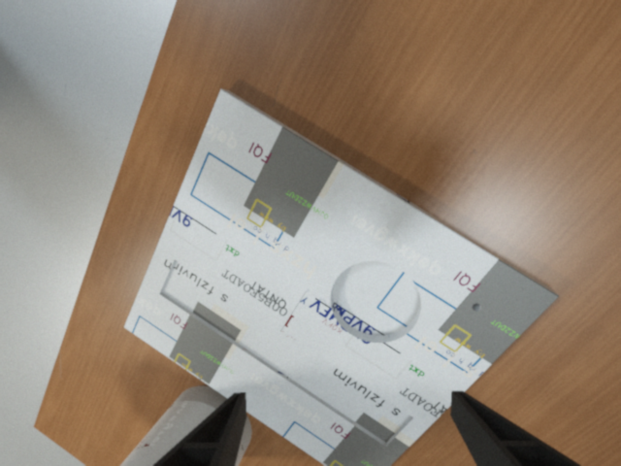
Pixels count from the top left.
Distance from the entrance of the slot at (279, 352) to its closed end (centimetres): 0.3
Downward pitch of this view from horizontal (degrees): 68
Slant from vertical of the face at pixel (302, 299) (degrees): 90
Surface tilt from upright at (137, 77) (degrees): 90
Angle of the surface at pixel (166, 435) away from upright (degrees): 0
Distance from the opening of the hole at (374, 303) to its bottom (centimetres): 0.8
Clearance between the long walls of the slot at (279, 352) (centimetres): 2.9
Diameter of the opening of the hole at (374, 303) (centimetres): 4.9
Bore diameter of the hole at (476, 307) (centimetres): 0.4
